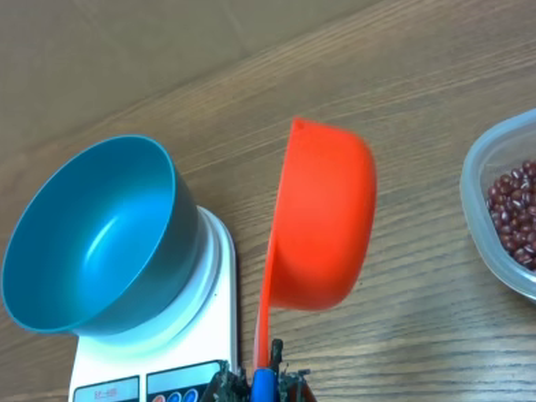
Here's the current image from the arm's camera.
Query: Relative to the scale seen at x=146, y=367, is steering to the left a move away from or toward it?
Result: toward
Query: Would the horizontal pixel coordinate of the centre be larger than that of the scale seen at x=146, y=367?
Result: yes
